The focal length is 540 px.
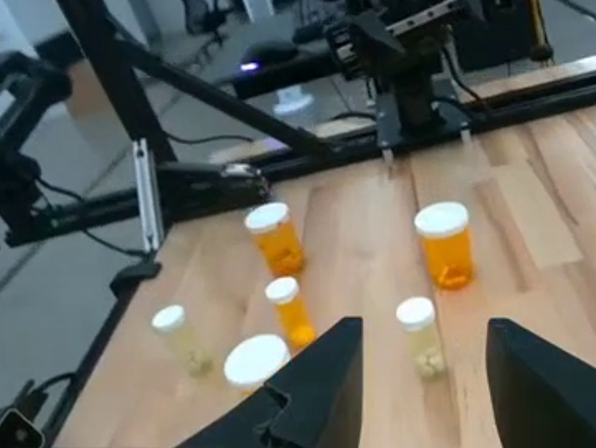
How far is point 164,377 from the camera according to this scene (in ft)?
1.632

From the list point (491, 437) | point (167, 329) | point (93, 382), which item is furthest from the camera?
point (93, 382)

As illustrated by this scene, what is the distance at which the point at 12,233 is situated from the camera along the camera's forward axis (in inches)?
34.48

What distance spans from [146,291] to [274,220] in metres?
0.199

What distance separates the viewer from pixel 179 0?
17.755 ft

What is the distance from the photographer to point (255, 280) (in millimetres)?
585

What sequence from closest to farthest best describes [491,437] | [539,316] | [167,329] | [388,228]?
[491,437] < [539,316] < [167,329] < [388,228]

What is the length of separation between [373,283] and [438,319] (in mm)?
88

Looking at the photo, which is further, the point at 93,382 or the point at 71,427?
the point at 93,382

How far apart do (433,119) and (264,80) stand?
515 mm

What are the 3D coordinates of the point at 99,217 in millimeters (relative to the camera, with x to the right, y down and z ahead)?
(-289, -8, 853)

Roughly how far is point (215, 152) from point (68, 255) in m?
2.523

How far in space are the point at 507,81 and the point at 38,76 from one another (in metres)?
0.783

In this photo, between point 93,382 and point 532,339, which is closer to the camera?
point 532,339

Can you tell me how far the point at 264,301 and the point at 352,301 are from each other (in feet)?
0.317

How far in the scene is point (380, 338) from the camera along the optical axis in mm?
441

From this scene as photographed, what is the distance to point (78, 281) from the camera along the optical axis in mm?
2788

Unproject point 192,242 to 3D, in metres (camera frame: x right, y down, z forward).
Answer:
(-0.130, 0.024, 0.712)

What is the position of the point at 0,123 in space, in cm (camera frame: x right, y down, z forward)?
(-43.6, -14.9, 88.3)

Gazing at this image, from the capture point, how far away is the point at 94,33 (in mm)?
698

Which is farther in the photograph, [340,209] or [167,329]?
[340,209]

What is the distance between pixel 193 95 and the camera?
73.7cm

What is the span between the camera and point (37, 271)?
3.037 meters
